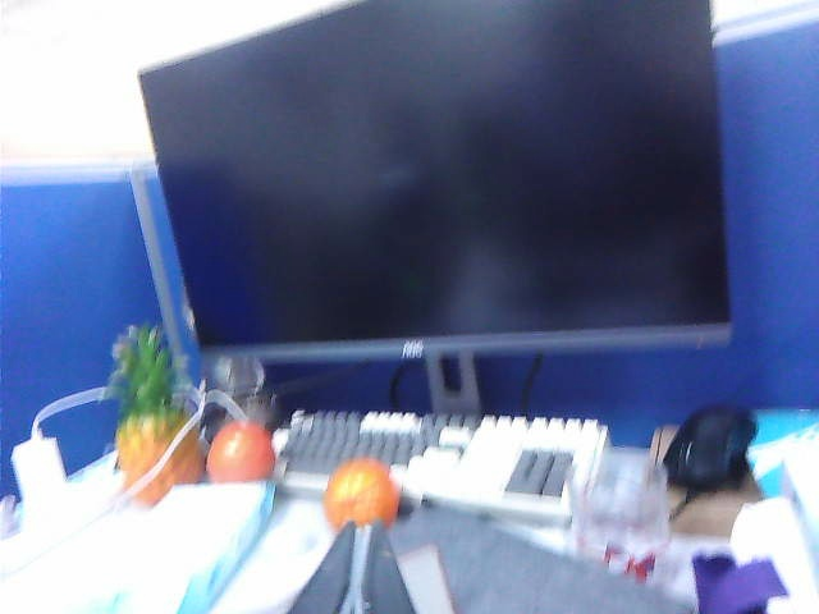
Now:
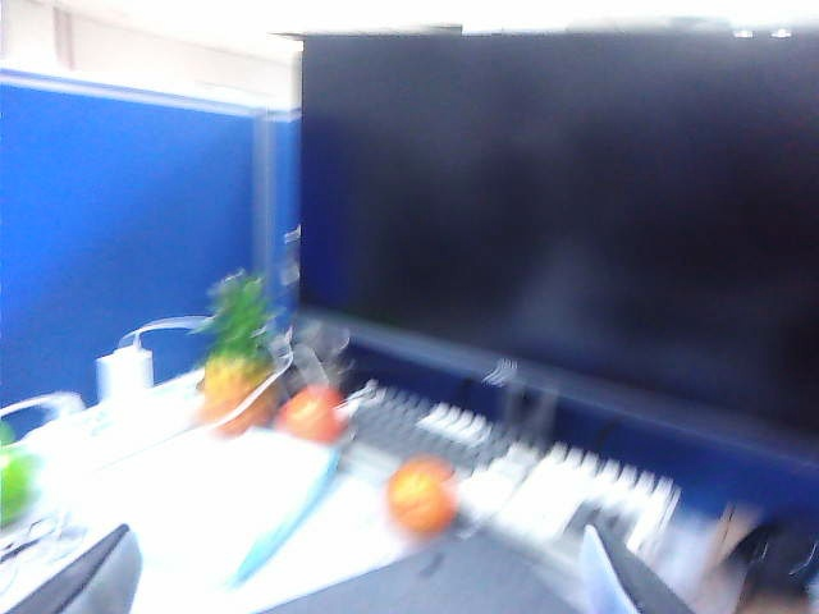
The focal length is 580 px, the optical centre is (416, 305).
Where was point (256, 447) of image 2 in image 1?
[181, 504]
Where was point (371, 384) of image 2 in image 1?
[297, 415]
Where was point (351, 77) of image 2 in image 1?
[194, 110]
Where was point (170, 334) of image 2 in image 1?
[73, 414]
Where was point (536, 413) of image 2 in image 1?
[460, 392]
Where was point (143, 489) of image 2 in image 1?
[68, 577]
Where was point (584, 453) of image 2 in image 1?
[512, 418]
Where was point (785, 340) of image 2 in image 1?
[644, 242]
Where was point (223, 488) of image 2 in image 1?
[148, 546]
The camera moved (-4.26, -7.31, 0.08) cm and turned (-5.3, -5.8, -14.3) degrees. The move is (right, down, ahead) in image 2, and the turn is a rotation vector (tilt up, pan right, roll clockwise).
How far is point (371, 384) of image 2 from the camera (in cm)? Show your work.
Match in image 1: (297, 415)
Lens distortion: small
With the camera's turn undone = (297, 415) rotated by (5.3, 5.8, 14.3) degrees = (341, 335)
Shift in y = 335 - 384 = -49 px
Pixels from centre = 335 - 305 = 30 px
Depth = (focal length · move down - pixels from centre · move ahead) / shift = (580 · (-7.31) - 30 · 0.08) / (-49) = (-4239.8 - 2.4) / (-49) = -4242.2 / (-49) = 86.6 cm
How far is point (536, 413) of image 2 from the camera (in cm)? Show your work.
Match in image 1: (460, 392)
Lens distortion: small
With the camera's turn undone = (460, 392) rotated by (5.3, 5.8, 14.3) degrees = (502, 354)
Shift in y = 354 - 413 = -59 px
Pixels from centre = 354 - 305 = 49 px
Depth = (focal length · move down - pixels from centre · move ahead) / shift = (580 · (-7.31) - 49 · 0.08) / (-59) = (-4239.8 - 3.92) / (-59) = -4243.72 / (-59) = 71.9 cm
